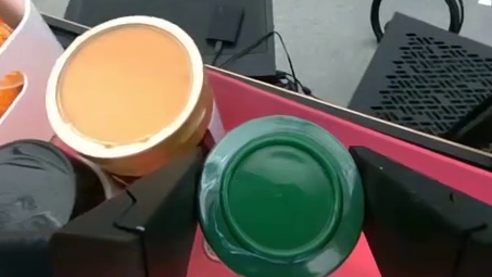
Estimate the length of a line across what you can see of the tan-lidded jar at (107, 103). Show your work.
Real size ≈ 5.6 cm
Edge pixels: (49, 122), (203, 74)
Size in the image = √((203 − 49)² + (122 − 74)²) = 161 px
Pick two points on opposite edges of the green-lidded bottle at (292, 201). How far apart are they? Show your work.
Real size ≈ 4.3 cm
Edge pixels: (198, 201), (364, 201)
Size in the image = 364 − 198 = 166 px
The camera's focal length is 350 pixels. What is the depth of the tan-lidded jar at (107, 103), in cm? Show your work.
Depth = focal length × real size ÷ size in the image = 350 × 5.6 ÷ 161 = 12.2 cm
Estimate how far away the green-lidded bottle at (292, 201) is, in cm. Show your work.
Depth = focal length × real size ÷ size in the image = 350 × 4.3 ÷ 166 = 9.1 cm
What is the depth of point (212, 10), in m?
0.737
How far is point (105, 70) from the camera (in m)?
0.131
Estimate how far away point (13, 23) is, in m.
0.215
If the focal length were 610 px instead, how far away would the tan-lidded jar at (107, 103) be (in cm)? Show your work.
Depth = focal length × real size ÷ size in the image = 610 × 5.6 ÷ 161 = 21.2 cm
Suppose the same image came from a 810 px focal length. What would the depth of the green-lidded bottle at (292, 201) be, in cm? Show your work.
Depth = focal length × real size ÷ size in the image = 810 × 4.3 ÷ 166 = 21.0 cm
